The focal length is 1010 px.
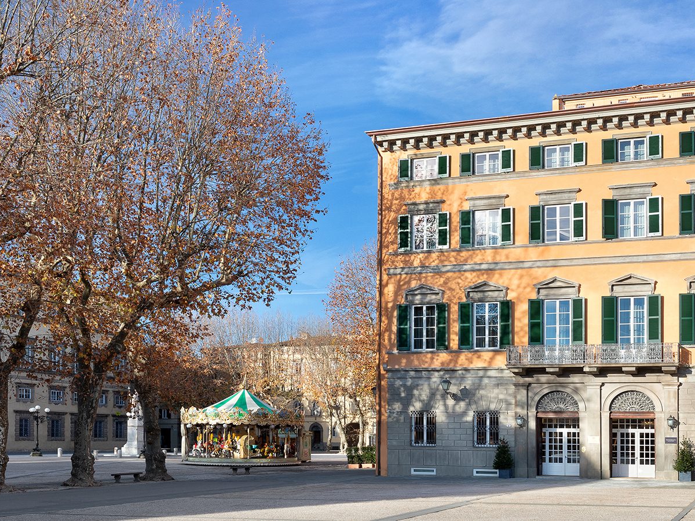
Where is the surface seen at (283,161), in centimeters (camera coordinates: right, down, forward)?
(-208, -320, 3287)

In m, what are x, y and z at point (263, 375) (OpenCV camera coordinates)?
(-6.16, 8.45, 73.94)

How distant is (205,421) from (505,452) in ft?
58.3

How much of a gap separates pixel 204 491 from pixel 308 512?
8402 mm

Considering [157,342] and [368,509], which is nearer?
[368,509]

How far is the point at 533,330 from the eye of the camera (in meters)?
36.4

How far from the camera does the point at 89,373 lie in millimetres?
29289

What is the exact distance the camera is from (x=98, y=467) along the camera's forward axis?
47.0 m

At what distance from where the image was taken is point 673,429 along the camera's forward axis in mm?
34468

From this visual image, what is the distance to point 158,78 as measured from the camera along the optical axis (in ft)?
102

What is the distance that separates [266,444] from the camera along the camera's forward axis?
49.9 m

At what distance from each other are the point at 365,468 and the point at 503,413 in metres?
10.8

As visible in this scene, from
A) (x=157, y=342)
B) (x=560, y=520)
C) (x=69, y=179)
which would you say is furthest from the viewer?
(x=157, y=342)

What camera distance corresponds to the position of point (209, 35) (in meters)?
31.4

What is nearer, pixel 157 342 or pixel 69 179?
pixel 69 179

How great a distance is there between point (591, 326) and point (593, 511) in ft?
53.3

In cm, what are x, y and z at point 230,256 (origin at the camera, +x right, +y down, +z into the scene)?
(-369, -14, 3173)

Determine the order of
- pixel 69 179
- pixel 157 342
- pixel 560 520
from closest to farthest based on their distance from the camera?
pixel 560 520
pixel 69 179
pixel 157 342

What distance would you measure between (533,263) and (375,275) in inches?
739

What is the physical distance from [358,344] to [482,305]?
1643 cm

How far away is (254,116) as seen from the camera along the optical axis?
32248 millimetres

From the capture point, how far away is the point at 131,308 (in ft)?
95.4

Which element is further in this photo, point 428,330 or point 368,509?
point 428,330
